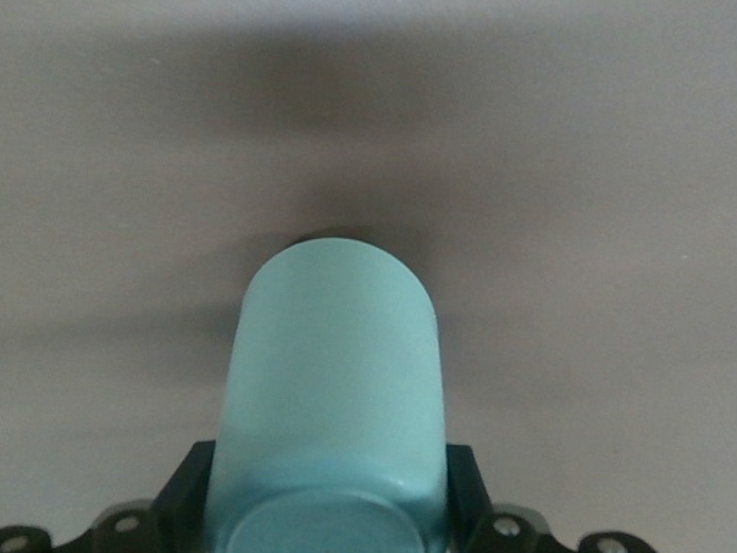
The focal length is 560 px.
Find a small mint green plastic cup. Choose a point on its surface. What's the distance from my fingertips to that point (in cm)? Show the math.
Where the fingertips would meet: at (336, 471), depth ~ 16.4 cm
Small mint green plastic cup: at (327, 497), depth ~ 11.6 cm
Forward = object depth - fingertip depth = 11.6 - 16.4 = -4.8 cm
Right of the fingertips ~ 0.1 cm
Down from the fingertips ~ -1.2 cm
Total distance = sqrt(forward**2 + right**2 + down**2) = sqrt((-4.8)**2 + 0.1**2 + (-1.2)**2) = 4.9 cm
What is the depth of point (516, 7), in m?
0.163
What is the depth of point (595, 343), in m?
0.216
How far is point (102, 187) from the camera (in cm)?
18.3
